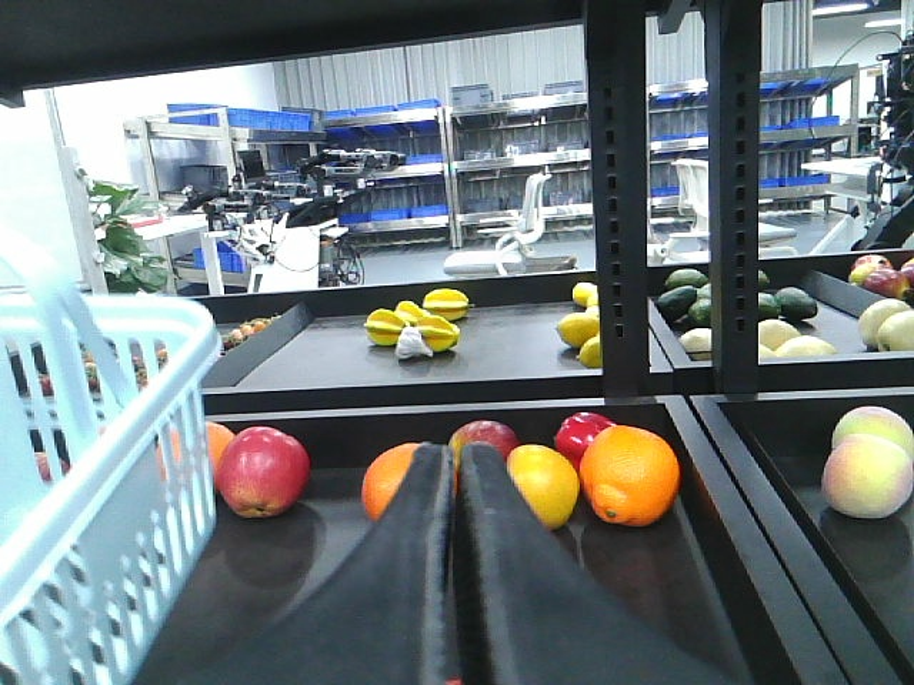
- do i go right to grab the basket at pixel (103, 541)?
- no
- How far is the basket at pixel (103, 541) displaced vertically from the end effector's aim, in the end effector frame?
- To line the gripper up with the basket at pixel (103, 541) in its own frame, it must move 12.6 centimeters down.
